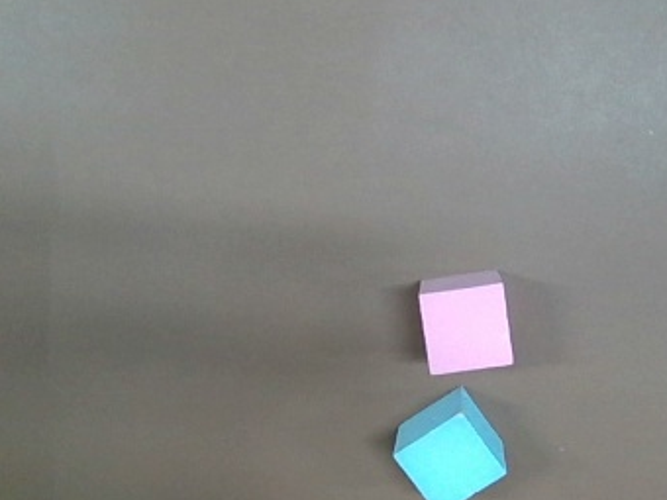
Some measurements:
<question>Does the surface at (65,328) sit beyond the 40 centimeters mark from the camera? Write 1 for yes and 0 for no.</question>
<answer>1</answer>
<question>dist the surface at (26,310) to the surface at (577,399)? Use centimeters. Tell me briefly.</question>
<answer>The real-world distance between the surface at (26,310) and the surface at (577,399) is approximately 44.4 centimeters.</answer>
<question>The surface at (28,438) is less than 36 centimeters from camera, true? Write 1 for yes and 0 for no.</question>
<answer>0</answer>
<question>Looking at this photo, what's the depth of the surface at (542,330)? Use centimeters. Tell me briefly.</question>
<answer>The z-distance from the camera to the surface at (542,330) is 57.7 centimeters.</answer>
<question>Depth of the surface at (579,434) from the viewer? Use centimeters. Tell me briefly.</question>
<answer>The distance from the camera to the surface at (579,434) is 58.4 centimeters.</answer>
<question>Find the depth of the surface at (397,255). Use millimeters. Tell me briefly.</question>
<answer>The surface at (397,255) sits 586 millimeters from the camera.</answer>
